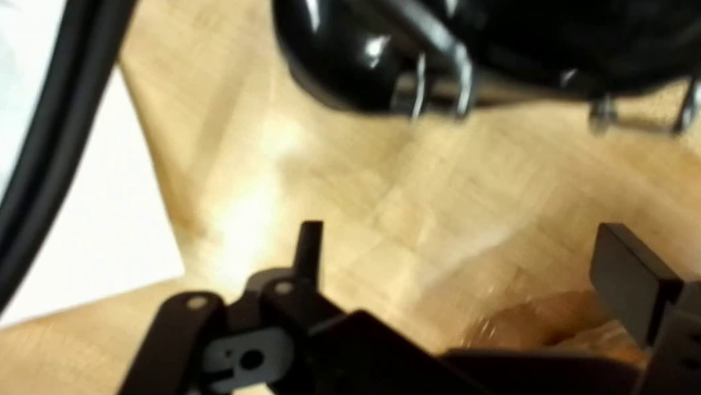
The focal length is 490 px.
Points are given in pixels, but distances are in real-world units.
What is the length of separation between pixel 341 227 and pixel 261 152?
6.1cm

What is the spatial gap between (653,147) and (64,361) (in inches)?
14.14

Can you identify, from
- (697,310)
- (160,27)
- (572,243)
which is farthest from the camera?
(572,243)

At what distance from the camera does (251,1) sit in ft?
0.836

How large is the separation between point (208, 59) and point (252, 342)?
188mm

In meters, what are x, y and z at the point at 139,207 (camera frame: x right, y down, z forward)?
(-0.114, 0.006, 0.270)

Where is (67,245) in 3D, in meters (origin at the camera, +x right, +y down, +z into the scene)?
(-0.154, 0.026, 0.274)

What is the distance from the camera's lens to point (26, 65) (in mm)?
257

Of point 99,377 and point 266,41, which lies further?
point 99,377

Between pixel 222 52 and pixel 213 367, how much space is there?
0.631 ft

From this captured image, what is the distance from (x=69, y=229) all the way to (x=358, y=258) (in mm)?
158

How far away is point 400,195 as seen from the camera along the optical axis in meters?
0.276

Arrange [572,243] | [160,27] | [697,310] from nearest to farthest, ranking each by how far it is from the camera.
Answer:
[697,310], [160,27], [572,243]

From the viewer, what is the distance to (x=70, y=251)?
27.5cm

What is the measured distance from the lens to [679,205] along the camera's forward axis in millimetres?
279

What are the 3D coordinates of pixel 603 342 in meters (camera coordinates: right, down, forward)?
(0.144, 0.083, 0.273)

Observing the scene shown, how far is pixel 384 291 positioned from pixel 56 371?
0.636 ft

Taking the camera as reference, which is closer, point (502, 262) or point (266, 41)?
point (266, 41)

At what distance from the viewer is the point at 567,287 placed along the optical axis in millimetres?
287

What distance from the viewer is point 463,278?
285mm

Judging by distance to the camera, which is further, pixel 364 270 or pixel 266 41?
pixel 364 270

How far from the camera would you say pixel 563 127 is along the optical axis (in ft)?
0.884

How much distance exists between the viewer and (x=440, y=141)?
270mm
